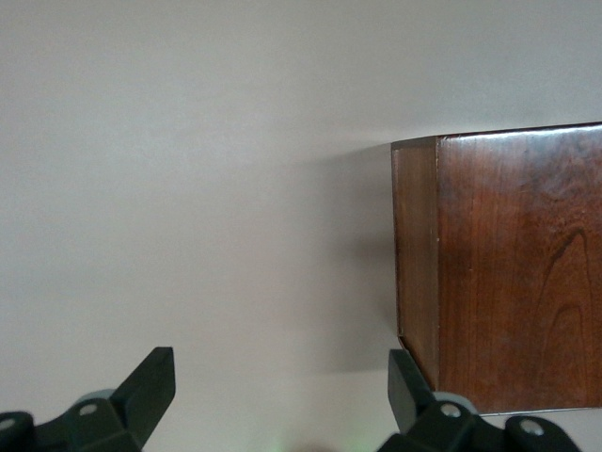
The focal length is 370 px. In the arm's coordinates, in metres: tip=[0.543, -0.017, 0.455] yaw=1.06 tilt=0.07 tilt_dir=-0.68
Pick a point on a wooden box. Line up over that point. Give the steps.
Wooden box: pixel (499, 209)
Going straight down, the gripper lands at: (301, 222)
Error right in the picture ≈ 0.222 m
Error up in the picture ≈ 0.041 m
Picture right, in the arm's axes = (cos(yaw), sin(yaw)) = (cos(1.06), sin(1.06)) = (0.489, 0.872)
Picture up, in the arm's axes = (-sin(yaw), cos(yaw)) = (-0.872, 0.489)
Move = error right × picture right + error up × picture up = 0.222 × (0.489, 0.872) + 0.041 × (-0.872, 0.489) = (0.073, 0.214) m
Target = tip + move = (0.543, -0.017) + (0.073, 0.214) = (0.616, 0.197) m
Length of the move = √(0.073² + 0.214²) = 0.226 m
Lined up to begin with (within 0.02 m)? 0.226 ≥ 0.02, so no
